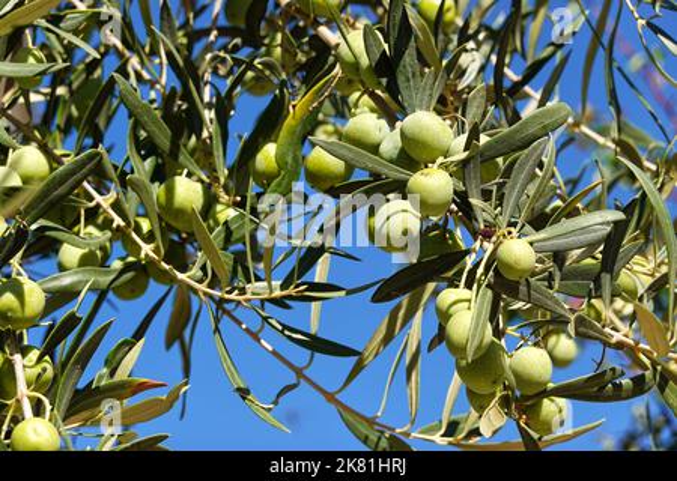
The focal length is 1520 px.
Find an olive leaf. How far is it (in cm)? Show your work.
Pixel: (297, 136)
Opposite edges: (271, 194), (328, 75)
Size in the image = sqrt((328 - 271)^2 + (194 - 75)^2) = 132 px
Physical size ≈ 4.9 cm
Distance = focal length * physical size / size in the image = 1520 * 4.9 / 132 = 56.4 cm
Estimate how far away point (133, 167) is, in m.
0.609
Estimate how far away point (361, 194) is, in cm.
53.4
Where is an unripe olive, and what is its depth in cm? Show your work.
Pixel: (357, 59)
Opposite edges: (346, 36), (370, 87)
Size in the image = sqrt((370 - 346)^2 + (87 - 36)^2) = 56 px
Physical size ≈ 2.1 cm
Distance = focal length * physical size / size in the image = 1520 * 2.1 / 56 = 57.0 cm
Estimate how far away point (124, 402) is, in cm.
56.5
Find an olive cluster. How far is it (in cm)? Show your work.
Pixel: (504, 364)
Opposite edges: (435, 307), (564, 415)
Size in the image = sqrt((564 - 435)^2 + (415 - 307)^2) = 168 px
Physical size ≈ 5.9 cm
Distance = focal length * physical size / size in the image = 1520 * 5.9 / 168 = 53.4 cm
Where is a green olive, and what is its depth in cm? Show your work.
Pixel: (182, 202)
Opposite edges: (170, 224), (194, 181)
Size in the image = sqrt((194 - 170)^2 + (224 - 181)^2) = 49 px
Physical size ≈ 2.0 cm
Distance = focal length * physical size / size in the image = 1520 * 2.0 / 49 = 62.0 cm
